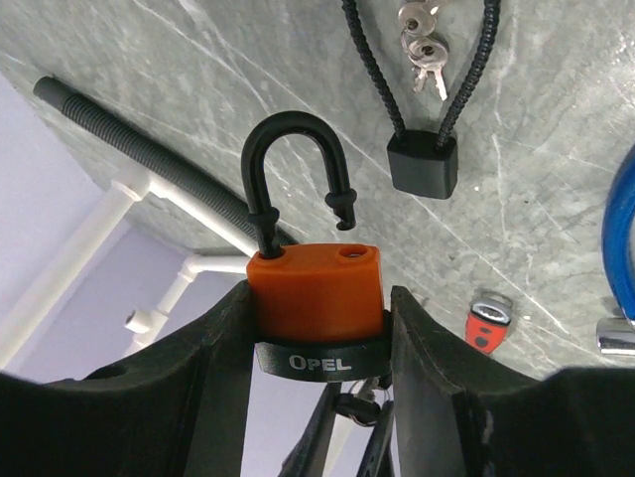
Tell me how far into the scene the surface at [240, 193] sits, measured from the camera. Answer: 0.43 m.
What is the depth separation between the surface at [225, 192] and the surface at [45, 116], the farther of the two? Answer: 0.10 m.
Camera distance of the surface at [499, 337]? Answer: 0.38 m.
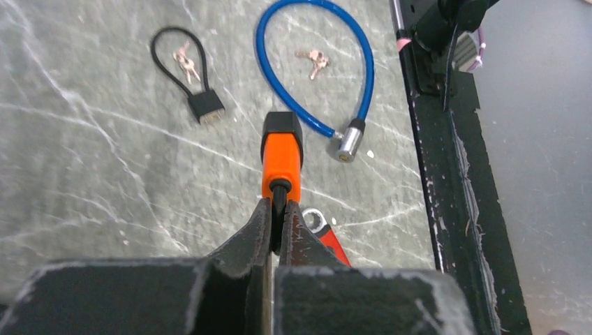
Tell me how far into the scene the surface at [443, 115] sits, measured from the camera. Answer: 0.45 m.
What is the depth separation between the surface at [281, 128] and the surface at [17, 99], the farther of the two? Answer: 0.16 m.
Camera distance of the surface at [400, 203]? Answer: 0.40 m.
